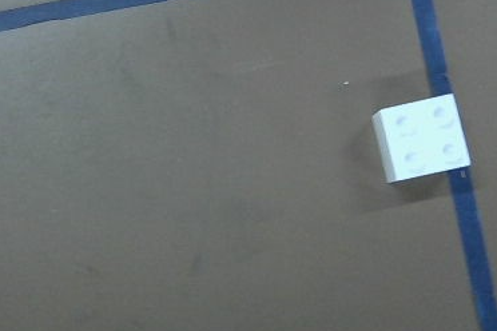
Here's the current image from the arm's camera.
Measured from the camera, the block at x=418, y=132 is 26.7 centimetres away.
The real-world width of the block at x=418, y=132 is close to 3.5 centimetres.
